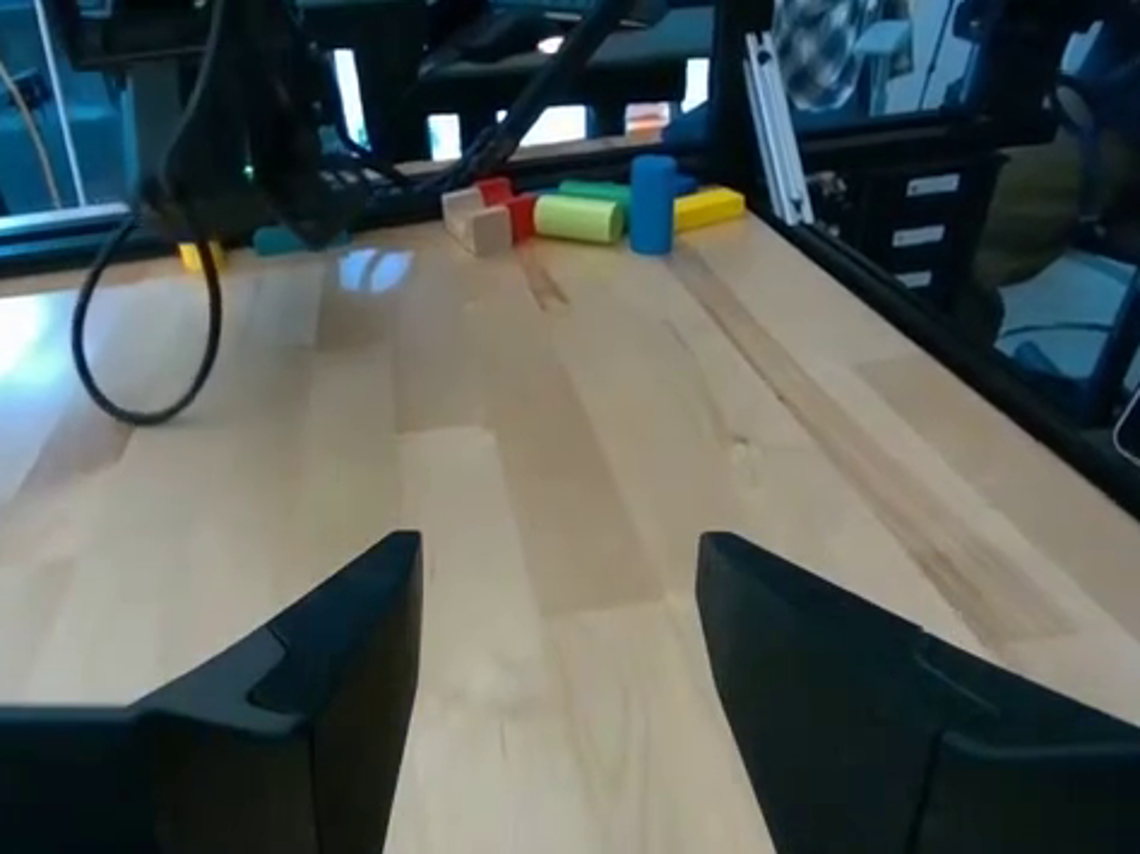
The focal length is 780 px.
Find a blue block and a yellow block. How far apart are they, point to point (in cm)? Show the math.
Blue block: at (650, 227), depth ≈ 52.0 cm
Yellow block: at (710, 208), depth ≈ 55.8 cm
Offset in the image plane ≈ 5.8 cm
Depth offset = 55.8 − 52.0 = 3.8 cm
Distance = √(offset in the image plane² + depth offset²) = √(5.8² + 3.8²) = 6.9 cm
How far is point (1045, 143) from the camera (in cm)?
63.9
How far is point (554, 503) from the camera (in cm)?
32.7
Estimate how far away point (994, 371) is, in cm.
37.1
